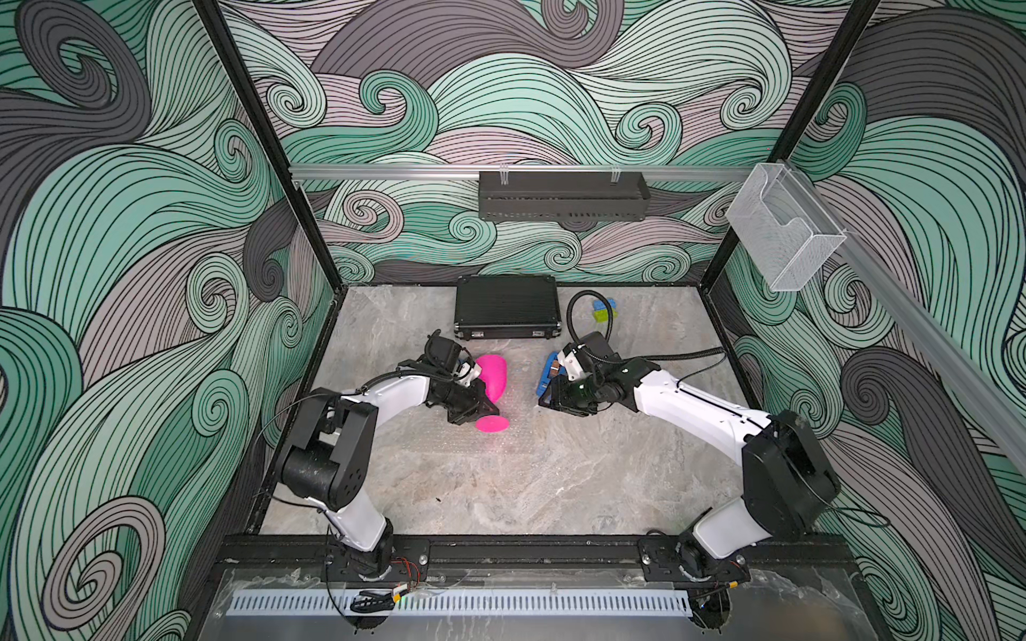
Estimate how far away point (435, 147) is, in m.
0.951
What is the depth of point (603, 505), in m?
0.819
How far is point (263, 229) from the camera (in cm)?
91.1
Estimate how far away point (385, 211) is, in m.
1.084
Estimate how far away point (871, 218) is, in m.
0.721
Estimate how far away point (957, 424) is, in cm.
58.7
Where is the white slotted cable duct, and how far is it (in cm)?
(414, 603), 71.1 cm
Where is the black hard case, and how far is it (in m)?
(480, 312), 1.107 m
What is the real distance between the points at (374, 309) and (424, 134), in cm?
52.9
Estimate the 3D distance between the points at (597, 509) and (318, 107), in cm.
107.1
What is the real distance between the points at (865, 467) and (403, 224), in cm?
118.8
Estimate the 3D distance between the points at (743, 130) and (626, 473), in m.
0.839
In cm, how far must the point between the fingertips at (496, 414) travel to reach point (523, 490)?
17.0
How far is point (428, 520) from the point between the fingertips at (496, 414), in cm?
25.4
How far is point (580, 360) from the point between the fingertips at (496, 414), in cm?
27.4
